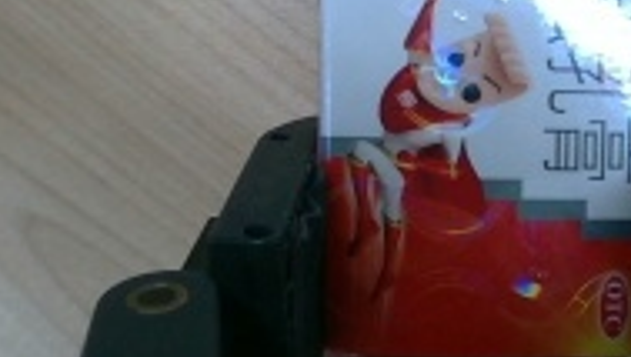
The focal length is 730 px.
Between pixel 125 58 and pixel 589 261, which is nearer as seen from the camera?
pixel 589 261

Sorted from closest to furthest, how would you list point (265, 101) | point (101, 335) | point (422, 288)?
point (101, 335) < point (422, 288) < point (265, 101)

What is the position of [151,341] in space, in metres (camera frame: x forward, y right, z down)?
(0.068, -0.014, 0.014)

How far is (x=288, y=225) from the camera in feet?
0.26

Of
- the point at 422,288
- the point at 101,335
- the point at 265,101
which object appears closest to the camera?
the point at 101,335

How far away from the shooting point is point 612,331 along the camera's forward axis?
88 mm

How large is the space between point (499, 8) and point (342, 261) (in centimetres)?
3.7

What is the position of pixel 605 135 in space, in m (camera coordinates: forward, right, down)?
(0.085, 0.036, -0.005)

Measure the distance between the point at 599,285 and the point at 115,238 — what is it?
9.6 cm

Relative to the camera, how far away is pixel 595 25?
84mm

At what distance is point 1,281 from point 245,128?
57 mm

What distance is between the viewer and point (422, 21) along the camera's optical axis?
8.7 cm

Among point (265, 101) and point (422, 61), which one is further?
point (265, 101)

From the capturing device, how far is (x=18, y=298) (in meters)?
0.15

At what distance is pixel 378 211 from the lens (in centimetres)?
9.1

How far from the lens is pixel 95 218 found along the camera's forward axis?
0.491ft

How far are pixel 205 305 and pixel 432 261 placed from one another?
31 millimetres

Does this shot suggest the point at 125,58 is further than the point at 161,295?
Yes

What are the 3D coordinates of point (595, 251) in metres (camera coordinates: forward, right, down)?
(0.087, 0.035, 0.009)

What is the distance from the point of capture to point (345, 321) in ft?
0.30

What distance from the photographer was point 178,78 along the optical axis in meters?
0.15

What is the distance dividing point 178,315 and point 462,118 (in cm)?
4.0

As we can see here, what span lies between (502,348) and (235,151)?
72 mm
